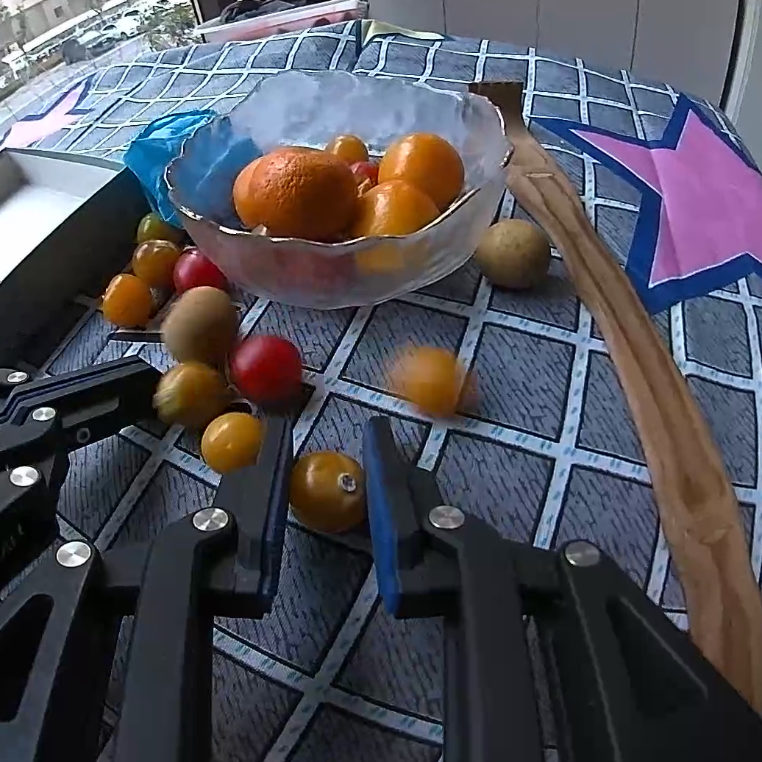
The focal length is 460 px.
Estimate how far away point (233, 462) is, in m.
0.12
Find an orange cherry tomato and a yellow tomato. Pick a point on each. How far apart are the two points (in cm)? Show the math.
Orange cherry tomato: at (431, 382), depth ≈ 12.5 cm
Yellow tomato: at (326, 490), depth ≈ 10.6 cm
Difference in the image plane ≈ 3.8 cm
Depth difference = 12.5 - 10.6 = 1.9 cm
Distance = sqrt(difference in the image plane^2 + depth difference^2) = sqrt(3.8^2 + 1.9^2) = 4.2 cm
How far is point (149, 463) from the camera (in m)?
0.14
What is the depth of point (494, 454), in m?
0.12
